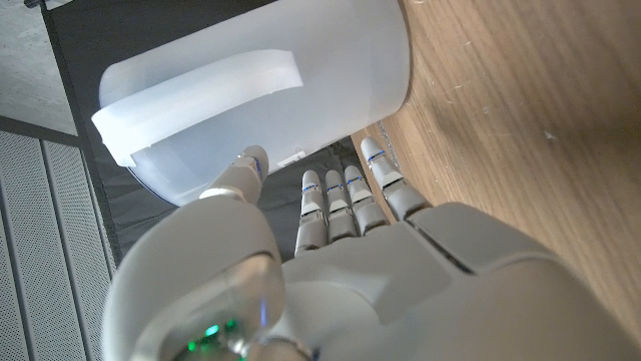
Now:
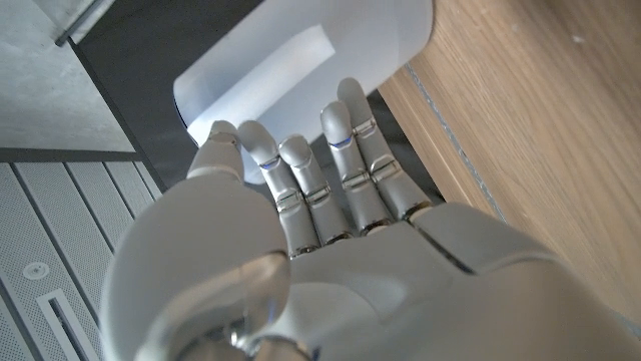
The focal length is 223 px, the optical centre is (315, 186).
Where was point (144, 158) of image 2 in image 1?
[87, 148]
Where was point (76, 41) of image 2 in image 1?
[50, 7]
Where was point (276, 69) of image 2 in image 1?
[225, 79]
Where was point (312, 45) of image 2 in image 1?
[277, 70]
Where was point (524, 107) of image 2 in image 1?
[487, 194]
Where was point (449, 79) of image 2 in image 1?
[417, 148]
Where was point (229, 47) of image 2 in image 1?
[186, 45]
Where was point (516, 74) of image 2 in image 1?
[482, 158]
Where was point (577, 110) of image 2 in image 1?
[541, 212]
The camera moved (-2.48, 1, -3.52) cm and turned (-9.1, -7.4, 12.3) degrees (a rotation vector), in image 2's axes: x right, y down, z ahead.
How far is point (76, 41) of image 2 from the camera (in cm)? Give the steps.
In image 1: (50, 7)
Lens distortion: small, but non-square pixels can throw off triangulation
Depth by eye: about 83.6 cm
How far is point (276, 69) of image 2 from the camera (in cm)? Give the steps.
In image 1: (225, 79)
Lens distortion: small, but non-square pixels can throw off triangulation
Depth by eye: about 18.1 cm
